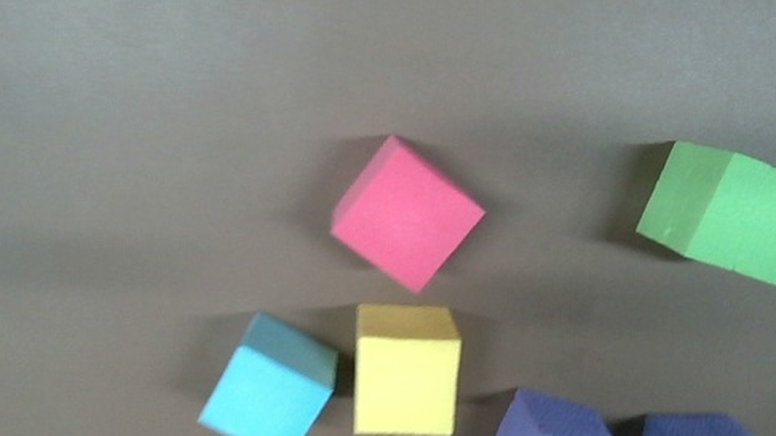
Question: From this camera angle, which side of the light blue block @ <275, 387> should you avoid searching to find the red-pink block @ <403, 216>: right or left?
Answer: left

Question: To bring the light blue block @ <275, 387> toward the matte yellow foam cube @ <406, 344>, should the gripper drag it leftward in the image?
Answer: no

